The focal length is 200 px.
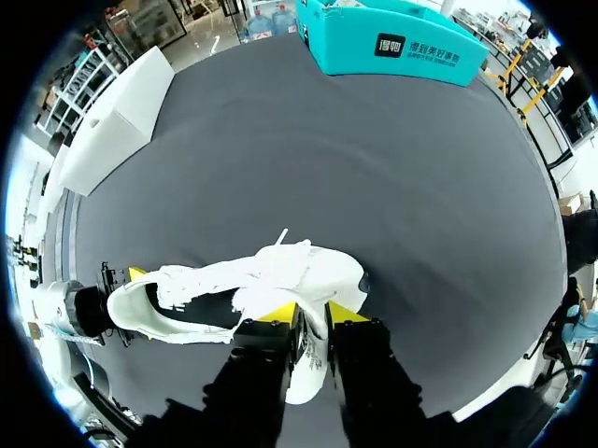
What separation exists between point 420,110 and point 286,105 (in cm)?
23.8

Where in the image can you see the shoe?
(253, 281)

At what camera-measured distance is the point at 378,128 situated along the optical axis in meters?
0.261

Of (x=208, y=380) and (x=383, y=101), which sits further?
(x=383, y=101)

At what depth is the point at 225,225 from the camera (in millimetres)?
242

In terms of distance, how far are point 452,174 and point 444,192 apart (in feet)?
0.143

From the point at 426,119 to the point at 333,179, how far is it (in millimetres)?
218

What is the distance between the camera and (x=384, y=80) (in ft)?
0.935

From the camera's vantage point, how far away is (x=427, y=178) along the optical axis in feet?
0.797

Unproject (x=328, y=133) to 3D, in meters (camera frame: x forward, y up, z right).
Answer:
(0.261, 0.140, 0.023)

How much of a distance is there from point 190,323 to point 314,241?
0.189 m

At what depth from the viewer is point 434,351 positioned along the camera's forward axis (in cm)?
19.6

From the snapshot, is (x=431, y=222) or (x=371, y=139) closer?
(x=431, y=222)

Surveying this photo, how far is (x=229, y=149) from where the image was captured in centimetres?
26.4

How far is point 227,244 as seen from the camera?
23.7 cm

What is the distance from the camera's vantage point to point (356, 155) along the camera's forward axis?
0.253 meters

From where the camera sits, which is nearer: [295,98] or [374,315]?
[374,315]

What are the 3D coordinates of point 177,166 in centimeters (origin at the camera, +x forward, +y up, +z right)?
(26.6, 10.9, -23.4)
